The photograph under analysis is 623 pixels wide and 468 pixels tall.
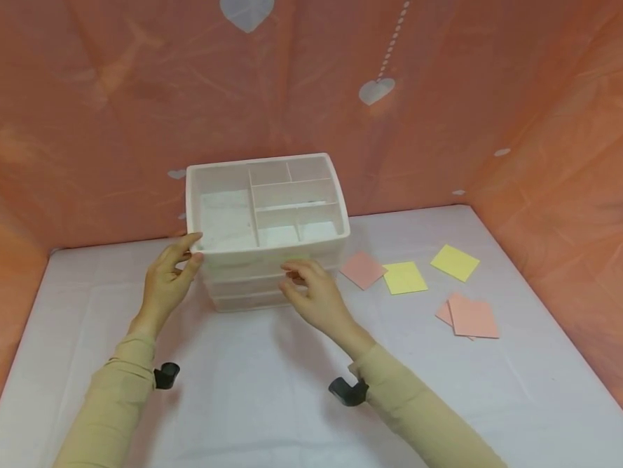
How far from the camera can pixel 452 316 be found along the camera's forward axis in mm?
658

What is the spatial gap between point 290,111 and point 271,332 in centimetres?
42.3

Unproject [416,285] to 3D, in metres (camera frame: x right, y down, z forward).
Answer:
(0.209, 0.116, 0.698)

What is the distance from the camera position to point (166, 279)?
429 mm

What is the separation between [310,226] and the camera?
1.738 ft

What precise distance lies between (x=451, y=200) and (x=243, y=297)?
55.5cm

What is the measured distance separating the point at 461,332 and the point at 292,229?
386 mm

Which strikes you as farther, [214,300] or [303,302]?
[214,300]

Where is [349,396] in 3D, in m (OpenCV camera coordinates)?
(0.048, 0.233, 0.429)

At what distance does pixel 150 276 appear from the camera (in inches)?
17.39

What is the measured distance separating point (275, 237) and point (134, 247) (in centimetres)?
42.1

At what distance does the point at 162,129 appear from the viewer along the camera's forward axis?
47.1 centimetres

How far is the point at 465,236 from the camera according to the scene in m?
0.791

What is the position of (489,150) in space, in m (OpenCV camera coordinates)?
(0.344, -0.181, 0.698)

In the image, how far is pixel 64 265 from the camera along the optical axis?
26.08 inches

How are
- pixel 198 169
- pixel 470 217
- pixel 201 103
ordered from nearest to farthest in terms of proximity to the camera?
pixel 201 103
pixel 198 169
pixel 470 217

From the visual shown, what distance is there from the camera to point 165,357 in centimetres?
56.5

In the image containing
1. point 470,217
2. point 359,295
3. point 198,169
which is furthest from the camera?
point 470,217

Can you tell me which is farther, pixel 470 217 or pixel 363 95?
pixel 470 217

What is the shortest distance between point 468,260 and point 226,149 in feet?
1.817

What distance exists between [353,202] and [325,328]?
388 millimetres

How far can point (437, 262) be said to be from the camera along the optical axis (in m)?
0.734

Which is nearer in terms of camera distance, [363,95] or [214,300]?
[363,95]
